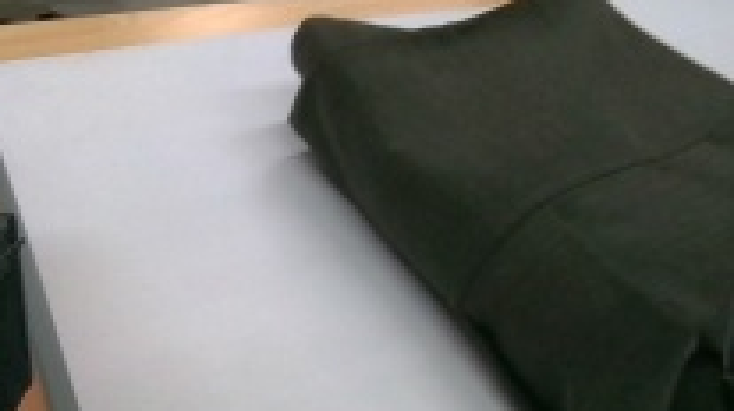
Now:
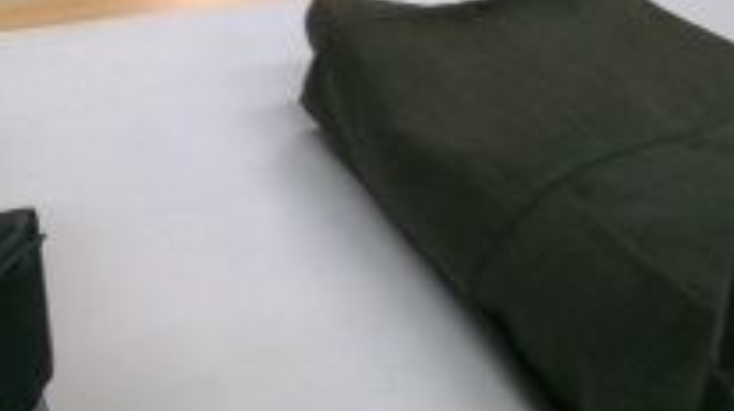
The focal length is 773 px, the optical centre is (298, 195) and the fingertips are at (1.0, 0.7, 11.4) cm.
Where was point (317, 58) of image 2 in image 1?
[308, 81]
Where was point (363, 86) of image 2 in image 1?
[354, 108]
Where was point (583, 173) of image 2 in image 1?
[565, 194]
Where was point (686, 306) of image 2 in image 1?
[662, 321]
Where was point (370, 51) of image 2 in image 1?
[360, 74]
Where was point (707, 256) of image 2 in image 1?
[681, 276]
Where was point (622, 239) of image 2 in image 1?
[602, 258]
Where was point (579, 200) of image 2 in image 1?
[562, 220]
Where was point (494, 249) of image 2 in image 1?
[482, 266]
